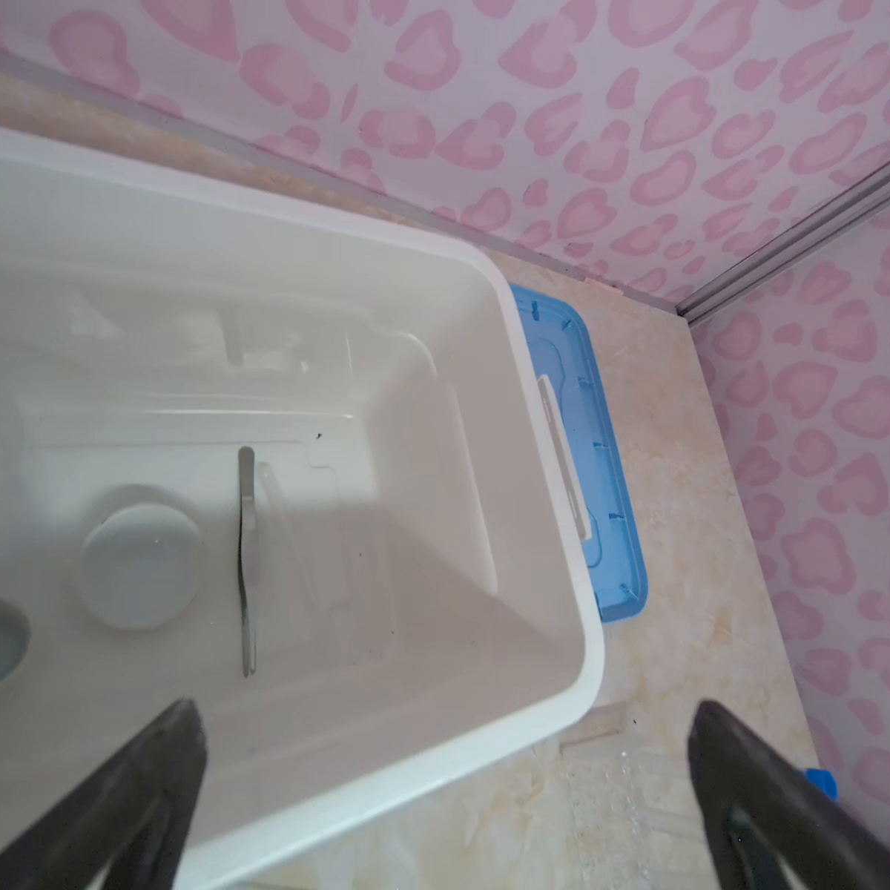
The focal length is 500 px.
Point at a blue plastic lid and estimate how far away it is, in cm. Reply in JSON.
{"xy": [561, 350], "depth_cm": 57.4}
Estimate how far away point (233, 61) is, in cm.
40.8
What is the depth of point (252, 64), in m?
0.41
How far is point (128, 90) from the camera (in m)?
0.41
